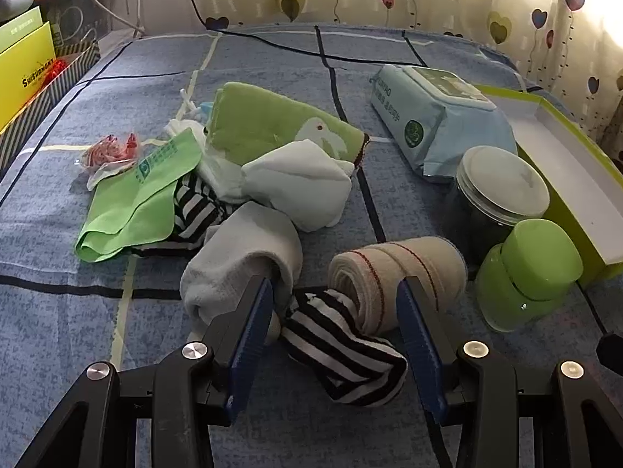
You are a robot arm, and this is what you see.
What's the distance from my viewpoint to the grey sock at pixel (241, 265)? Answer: 14.8cm.
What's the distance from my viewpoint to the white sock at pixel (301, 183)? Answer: 19.2cm.
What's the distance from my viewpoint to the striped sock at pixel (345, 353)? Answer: 13.7cm.
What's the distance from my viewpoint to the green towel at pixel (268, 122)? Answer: 22.5cm.
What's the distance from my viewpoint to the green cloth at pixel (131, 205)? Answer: 21.5cm.
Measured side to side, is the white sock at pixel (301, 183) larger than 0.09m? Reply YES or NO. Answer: NO
